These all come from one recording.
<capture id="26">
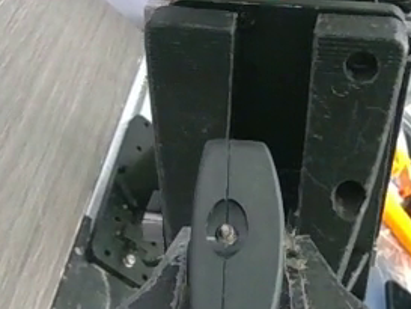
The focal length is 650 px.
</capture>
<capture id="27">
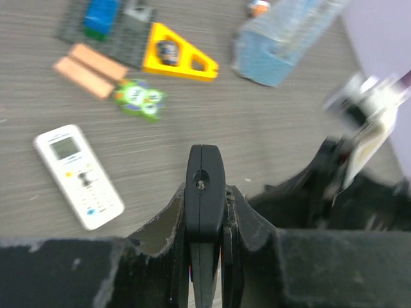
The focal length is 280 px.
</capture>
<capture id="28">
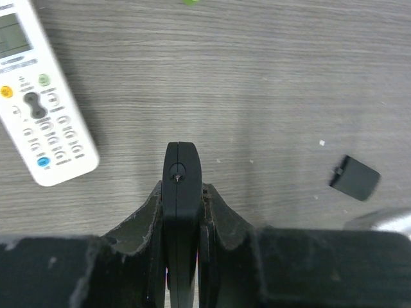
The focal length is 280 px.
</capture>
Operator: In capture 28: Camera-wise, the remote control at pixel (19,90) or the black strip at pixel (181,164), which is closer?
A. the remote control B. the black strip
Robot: B
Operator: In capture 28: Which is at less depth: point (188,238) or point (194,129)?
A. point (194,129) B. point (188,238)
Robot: B
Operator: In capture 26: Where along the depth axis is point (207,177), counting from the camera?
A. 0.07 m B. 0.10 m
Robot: B
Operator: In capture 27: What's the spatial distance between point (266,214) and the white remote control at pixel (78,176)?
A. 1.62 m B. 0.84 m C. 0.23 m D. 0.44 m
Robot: C
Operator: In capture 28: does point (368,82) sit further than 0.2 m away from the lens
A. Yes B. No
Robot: A
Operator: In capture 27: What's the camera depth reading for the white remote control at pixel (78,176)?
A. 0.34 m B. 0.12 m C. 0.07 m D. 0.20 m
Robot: A
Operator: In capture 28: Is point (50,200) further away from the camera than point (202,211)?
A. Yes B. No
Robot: A
